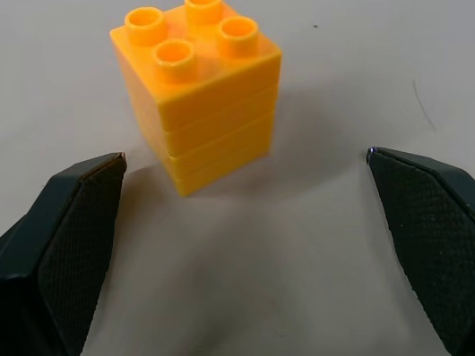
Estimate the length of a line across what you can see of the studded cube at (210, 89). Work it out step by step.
Physical size ≈ 4.9 cm
Edges: (169, 11), (248, 162)
Size in pixels = √((248 - 169)² + (162 - 11)²) = 170 px
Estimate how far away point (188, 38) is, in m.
0.088
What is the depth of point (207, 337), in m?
0.080
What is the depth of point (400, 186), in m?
0.083
